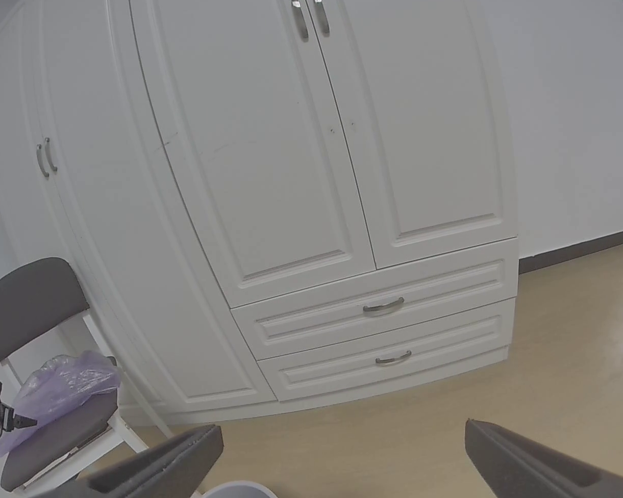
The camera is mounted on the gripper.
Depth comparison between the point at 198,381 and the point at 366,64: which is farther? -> the point at 198,381
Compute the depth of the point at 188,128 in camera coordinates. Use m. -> 0.566 m
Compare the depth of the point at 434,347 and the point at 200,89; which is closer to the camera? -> the point at 200,89
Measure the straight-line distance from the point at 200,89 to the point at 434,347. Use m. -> 0.901 m
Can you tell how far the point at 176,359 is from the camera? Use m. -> 0.754 m
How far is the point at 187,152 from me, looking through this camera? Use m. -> 0.582 m
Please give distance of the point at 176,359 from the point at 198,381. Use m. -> 0.106 m
